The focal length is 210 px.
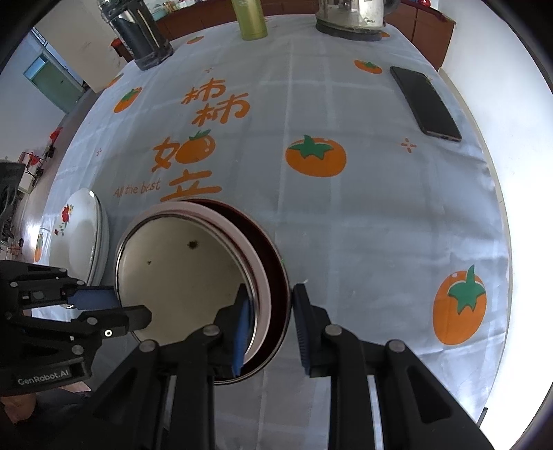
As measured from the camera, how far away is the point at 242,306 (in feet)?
0.318

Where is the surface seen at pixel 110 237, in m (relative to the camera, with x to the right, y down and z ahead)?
(-0.222, 0.001, 0.232)

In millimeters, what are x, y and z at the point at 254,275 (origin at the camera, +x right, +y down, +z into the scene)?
(-8, 20, 108)

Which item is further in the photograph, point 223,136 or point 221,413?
point 223,136

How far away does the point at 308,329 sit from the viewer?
0.082 metres

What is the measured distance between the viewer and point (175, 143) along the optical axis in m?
0.250

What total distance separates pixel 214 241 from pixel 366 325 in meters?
0.143

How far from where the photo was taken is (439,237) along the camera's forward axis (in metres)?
0.163

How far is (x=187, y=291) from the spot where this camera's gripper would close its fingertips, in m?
0.064

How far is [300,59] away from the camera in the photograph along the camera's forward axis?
0.264m

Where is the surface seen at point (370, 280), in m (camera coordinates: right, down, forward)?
(0.088, 0.038, 0.168)

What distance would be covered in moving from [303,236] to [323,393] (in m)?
0.148

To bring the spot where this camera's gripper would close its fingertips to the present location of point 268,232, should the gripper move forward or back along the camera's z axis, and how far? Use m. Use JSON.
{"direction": "forward", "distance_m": 0.065}

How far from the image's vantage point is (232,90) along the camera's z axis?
26.2 centimetres

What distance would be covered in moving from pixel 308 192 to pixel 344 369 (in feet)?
0.545

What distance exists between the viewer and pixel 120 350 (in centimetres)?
19.0

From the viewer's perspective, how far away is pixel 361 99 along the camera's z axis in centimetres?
22.1

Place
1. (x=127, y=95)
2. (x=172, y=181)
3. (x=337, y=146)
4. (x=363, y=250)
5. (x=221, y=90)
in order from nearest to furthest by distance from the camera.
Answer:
(x=363, y=250) → (x=337, y=146) → (x=172, y=181) → (x=221, y=90) → (x=127, y=95)

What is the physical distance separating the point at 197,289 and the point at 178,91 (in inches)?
14.14

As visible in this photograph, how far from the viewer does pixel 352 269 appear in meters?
0.173

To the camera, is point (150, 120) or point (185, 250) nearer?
point (185, 250)

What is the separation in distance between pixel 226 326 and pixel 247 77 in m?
0.346

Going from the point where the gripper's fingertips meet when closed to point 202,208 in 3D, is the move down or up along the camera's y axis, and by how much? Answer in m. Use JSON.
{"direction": "up", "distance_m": 0.053}

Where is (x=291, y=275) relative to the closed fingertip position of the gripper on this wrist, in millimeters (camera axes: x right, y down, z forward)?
(17, -4, 52)

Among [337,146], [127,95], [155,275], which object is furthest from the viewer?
[127,95]

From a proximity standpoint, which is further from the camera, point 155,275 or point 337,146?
point 337,146
